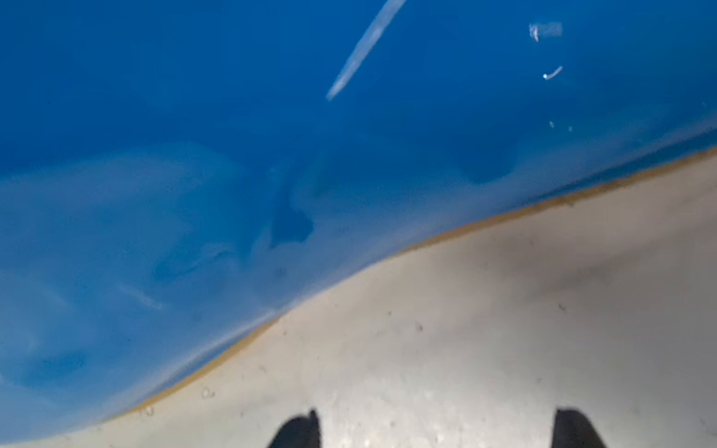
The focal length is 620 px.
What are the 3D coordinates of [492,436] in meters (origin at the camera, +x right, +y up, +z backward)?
(0.028, -0.039, -0.133)

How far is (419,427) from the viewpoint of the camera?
141 millimetres

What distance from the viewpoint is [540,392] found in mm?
126

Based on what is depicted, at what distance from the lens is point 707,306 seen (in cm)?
10.8

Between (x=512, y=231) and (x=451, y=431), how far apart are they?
0.04 metres

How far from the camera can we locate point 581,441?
92mm

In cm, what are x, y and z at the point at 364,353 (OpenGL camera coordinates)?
(0.2, -2.5, -14.5)

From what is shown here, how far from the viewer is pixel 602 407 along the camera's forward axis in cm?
12.1

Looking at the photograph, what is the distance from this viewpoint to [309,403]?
0.15 meters

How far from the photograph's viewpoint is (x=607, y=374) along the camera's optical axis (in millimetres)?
119

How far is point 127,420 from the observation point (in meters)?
0.18

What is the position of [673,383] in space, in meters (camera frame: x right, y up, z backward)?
(0.058, -0.027, -0.114)

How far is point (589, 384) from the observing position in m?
0.12
